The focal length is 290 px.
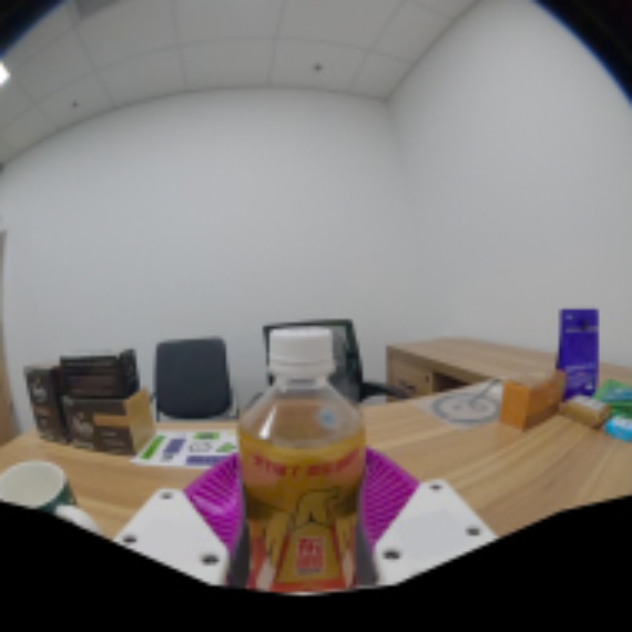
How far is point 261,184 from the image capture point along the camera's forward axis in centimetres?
155.3

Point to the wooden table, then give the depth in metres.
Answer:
[480, 454], 0.334 metres

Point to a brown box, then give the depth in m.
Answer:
(533, 400), 0.361 m

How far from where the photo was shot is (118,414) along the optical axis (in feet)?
1.137

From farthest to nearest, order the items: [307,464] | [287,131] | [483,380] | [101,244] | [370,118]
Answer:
[370,118] → [287,131] → [101,244] → [483,380] → [307,464]

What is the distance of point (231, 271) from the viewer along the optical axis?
153.9 cm

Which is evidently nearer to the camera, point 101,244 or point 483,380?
point 483,380

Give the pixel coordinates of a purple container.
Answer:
(580,347)

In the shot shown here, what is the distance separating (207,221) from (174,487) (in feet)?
4.857

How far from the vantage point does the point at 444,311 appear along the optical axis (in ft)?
5.237

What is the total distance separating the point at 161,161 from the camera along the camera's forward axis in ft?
4.572

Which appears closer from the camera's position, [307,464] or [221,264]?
[307,464]

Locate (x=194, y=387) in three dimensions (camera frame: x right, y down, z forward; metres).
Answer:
(-0.565, 0.330, 1.244)

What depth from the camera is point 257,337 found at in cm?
158.8

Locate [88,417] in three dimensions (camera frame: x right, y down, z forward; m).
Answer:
(-0.365, 0.158, 0.335)

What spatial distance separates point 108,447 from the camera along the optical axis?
34.5 centimetres

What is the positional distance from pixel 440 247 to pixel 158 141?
1.855 meters

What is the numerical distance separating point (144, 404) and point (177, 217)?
133.8 centimetres

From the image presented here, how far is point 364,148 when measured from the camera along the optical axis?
1.698m

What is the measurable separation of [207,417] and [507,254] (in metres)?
1.560
